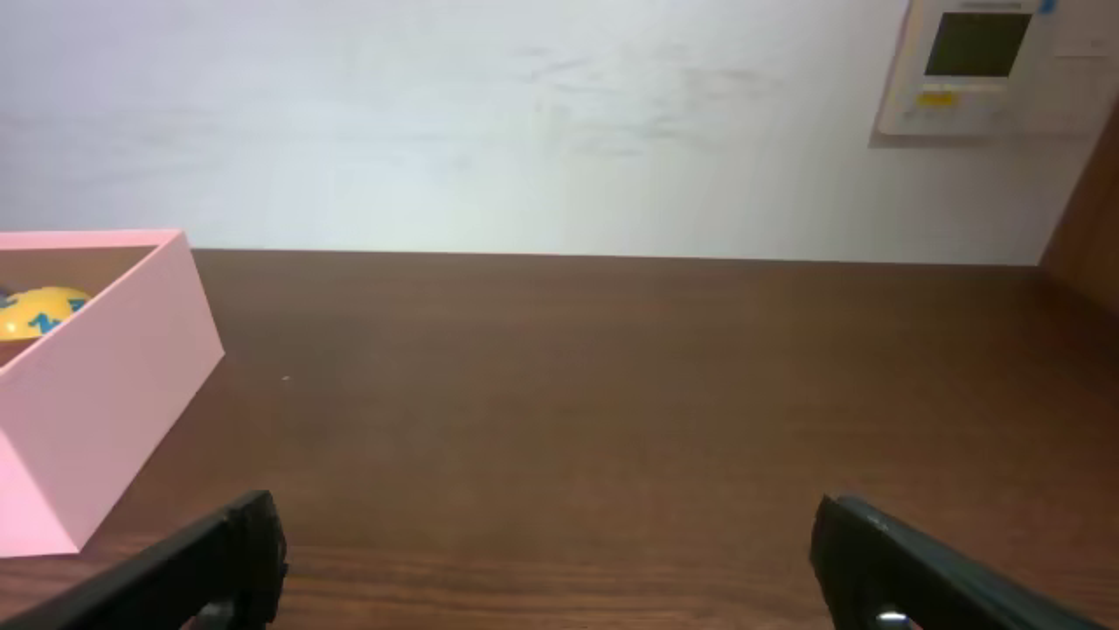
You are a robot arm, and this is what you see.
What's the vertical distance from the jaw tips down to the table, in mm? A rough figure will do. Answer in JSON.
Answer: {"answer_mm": 174}
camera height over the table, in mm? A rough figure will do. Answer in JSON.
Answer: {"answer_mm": 250}
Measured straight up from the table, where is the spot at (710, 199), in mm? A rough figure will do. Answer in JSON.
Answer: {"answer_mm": 68}
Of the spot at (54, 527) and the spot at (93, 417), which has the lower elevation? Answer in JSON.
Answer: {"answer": "spot at (54, 527)"}
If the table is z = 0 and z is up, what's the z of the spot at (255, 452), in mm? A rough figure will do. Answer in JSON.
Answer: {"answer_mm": 0}
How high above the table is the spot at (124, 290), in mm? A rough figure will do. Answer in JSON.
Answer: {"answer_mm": 96}
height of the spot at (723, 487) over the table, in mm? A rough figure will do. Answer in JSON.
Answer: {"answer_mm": 0}
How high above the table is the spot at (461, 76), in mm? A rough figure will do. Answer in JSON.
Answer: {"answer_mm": 182}
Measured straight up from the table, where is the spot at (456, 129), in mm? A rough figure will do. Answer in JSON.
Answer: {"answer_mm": 132}
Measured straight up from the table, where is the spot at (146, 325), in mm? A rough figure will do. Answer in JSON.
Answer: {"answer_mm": 68}
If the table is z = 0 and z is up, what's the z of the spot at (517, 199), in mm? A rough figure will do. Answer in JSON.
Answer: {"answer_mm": 61}
